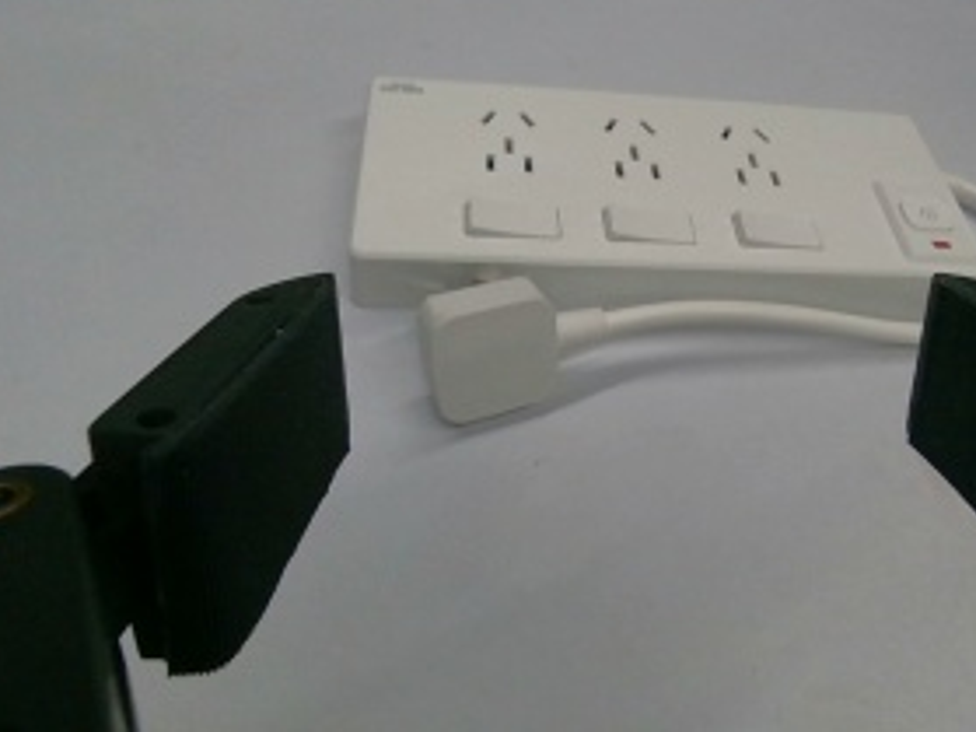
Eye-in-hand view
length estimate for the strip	20 cm
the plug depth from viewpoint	20 cm
